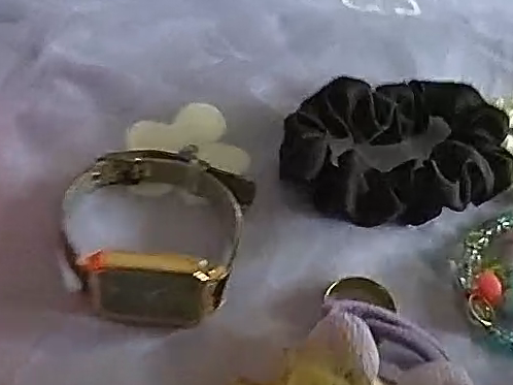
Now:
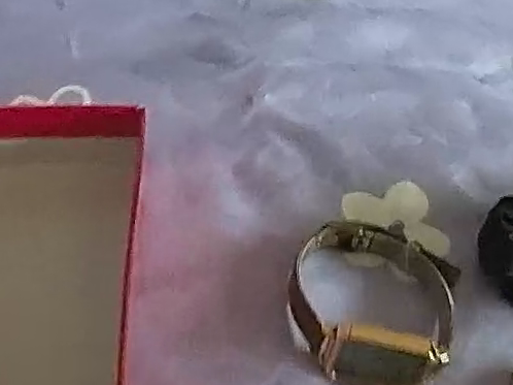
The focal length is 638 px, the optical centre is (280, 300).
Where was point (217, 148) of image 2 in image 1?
[3, 104]
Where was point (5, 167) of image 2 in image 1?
out of view
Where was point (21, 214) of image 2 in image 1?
out of view
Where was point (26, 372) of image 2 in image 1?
out of view
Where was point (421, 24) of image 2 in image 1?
out of view
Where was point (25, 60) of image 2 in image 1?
out of view
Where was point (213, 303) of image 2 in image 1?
out of view
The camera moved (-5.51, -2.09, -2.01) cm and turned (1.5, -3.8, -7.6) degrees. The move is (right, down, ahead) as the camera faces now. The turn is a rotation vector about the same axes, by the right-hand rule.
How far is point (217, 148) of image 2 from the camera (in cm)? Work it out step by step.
Match in image 1: (3, 104)
Lens distortion: too large to triangulate
Depth by eye ≈ 24.3 cm
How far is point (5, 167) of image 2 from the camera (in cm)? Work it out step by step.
Match in image 1: out of view, so can't triangulate
Depth by eye ≈ 21.7 cm
